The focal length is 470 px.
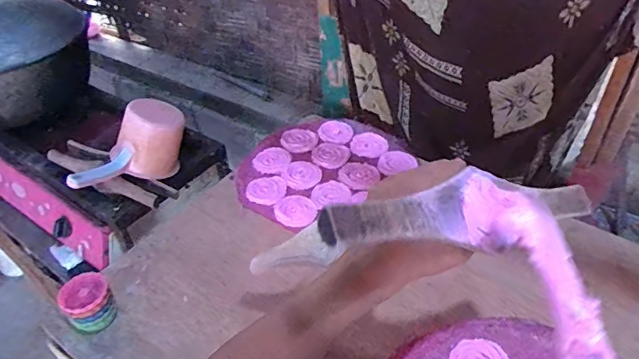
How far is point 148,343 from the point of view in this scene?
0.651 meters

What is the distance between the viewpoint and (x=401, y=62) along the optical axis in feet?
2.812

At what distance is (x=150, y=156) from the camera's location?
963mm

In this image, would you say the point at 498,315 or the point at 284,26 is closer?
the point at 498,315

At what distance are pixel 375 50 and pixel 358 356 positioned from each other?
0.543m

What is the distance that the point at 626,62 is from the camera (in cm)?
68.7

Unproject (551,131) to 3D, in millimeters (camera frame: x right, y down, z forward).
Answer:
(369, -77, 744)

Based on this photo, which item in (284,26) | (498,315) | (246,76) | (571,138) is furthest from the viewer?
(246,76)

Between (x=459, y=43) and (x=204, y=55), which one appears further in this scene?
(x=204, y=55)

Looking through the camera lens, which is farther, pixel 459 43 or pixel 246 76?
pixel 246 76

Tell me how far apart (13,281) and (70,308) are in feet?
5.350

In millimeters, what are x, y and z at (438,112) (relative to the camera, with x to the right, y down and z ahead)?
(221, -126, 867)

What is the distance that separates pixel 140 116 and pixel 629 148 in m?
0.927

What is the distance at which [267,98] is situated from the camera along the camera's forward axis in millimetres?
1343

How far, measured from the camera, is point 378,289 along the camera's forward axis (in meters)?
0.394

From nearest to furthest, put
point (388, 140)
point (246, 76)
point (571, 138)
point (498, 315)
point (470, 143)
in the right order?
point (498, 315)
point (571, 138)
point (470, 143)
point (388, 140)
point (246, 76)

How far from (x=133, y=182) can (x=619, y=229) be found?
93.1 centimetres

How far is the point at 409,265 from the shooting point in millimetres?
387

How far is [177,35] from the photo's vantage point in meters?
1.518

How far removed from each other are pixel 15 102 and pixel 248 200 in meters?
0.730

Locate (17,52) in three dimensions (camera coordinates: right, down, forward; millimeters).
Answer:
(-733, -308, 1125)

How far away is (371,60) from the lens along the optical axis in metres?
0.893

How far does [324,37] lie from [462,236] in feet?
2.445
